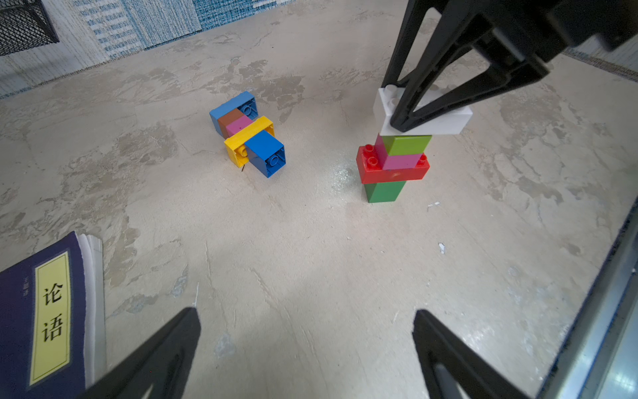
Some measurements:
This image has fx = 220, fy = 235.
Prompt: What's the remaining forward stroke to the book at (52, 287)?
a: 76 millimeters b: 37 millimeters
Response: a

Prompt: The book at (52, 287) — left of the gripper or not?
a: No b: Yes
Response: b

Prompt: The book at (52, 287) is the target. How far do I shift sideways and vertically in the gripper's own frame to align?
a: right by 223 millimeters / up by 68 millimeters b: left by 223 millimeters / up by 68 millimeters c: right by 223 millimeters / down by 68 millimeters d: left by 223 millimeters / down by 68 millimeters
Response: d

